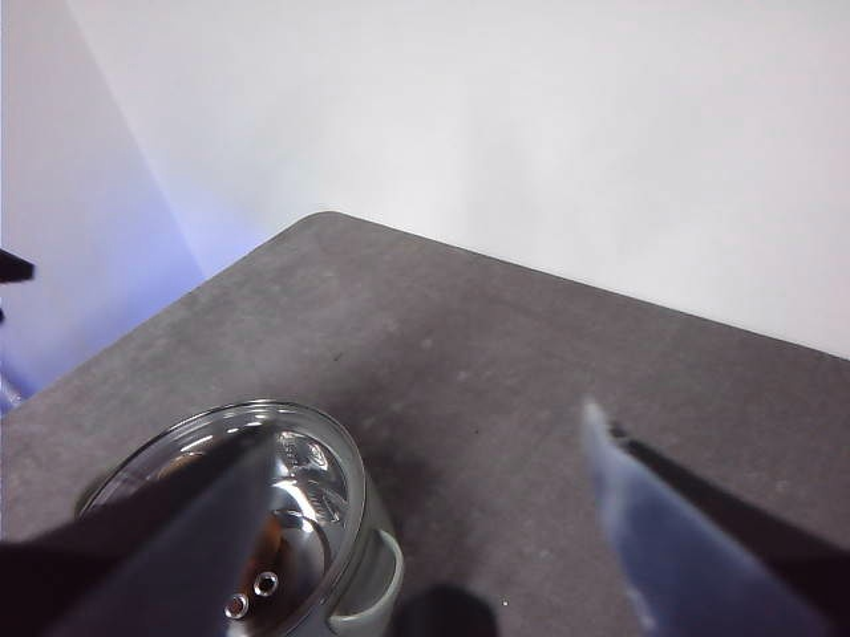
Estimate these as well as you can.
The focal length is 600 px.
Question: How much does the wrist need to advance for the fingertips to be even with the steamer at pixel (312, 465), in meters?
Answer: That'd be 0.344 meters.

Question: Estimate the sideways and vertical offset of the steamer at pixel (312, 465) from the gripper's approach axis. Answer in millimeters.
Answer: Move 111 millimeters left and 251 millimeters down.

